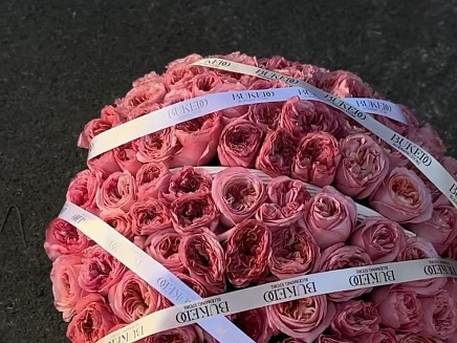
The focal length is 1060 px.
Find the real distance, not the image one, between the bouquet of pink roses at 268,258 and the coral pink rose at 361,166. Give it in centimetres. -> 14.5 cm.
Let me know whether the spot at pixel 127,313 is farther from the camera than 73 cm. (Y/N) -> Y.
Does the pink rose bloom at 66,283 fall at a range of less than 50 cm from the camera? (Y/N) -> N.
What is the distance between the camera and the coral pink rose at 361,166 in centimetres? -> 107.0 cm.
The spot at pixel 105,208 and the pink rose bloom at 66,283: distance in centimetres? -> 8.9 cm.
